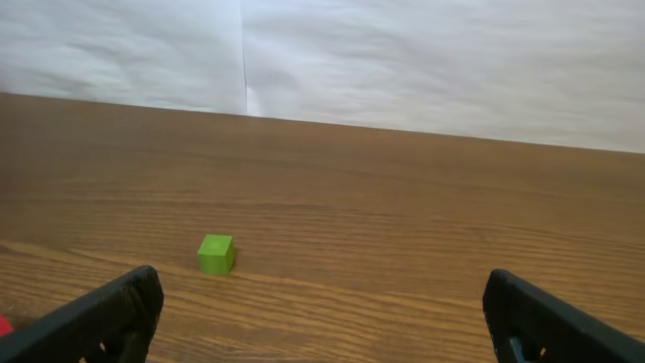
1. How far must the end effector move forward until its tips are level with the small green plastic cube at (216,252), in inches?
5.8 inches
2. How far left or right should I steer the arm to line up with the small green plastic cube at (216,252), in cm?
11.0 centimeters left
